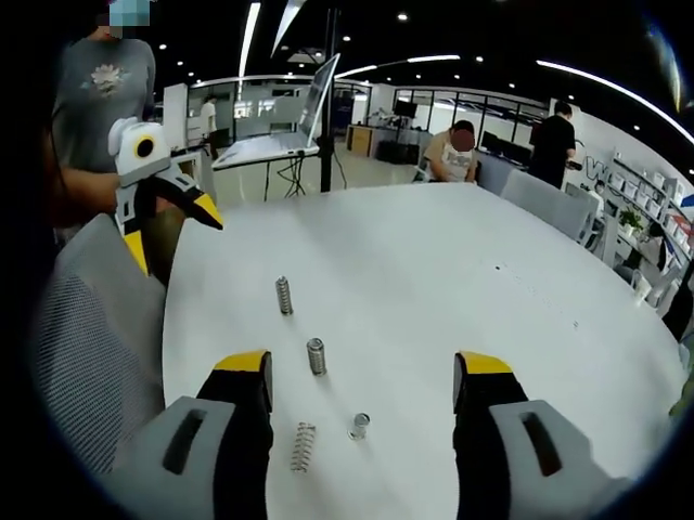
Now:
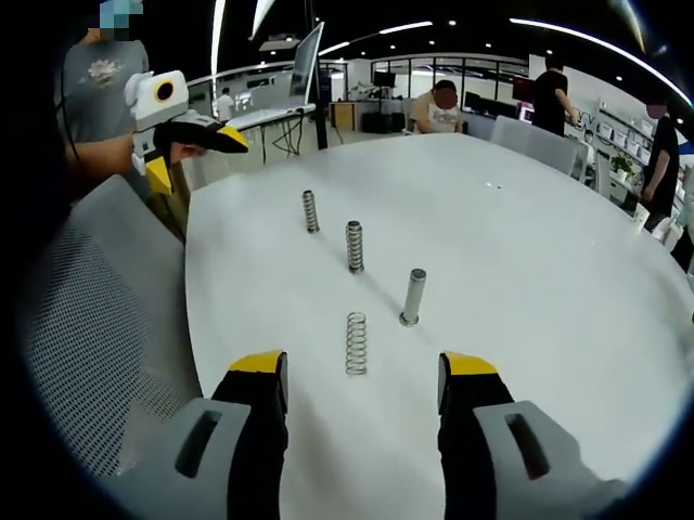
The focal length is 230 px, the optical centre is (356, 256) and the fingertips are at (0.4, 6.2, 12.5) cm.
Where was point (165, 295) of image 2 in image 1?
[144, 343]
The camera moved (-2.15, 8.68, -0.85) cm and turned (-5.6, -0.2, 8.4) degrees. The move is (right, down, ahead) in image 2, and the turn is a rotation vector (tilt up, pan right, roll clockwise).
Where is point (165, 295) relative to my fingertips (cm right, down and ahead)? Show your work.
In image 1: (144, 343)
Lens distortion: too large to triangulate
Estimated depth ≈ 20.5 cm
Right of the camera ≈ -23.3 cm
Down from the camera ≈ 4.8 cm
Offset = (right, down, depth) - fingertips = (-23.3, 4.8, 20.5) - (0.4, 6.2, 12.5) = (-23.7, -1.4, 8.0) cm
Between the fingers? no
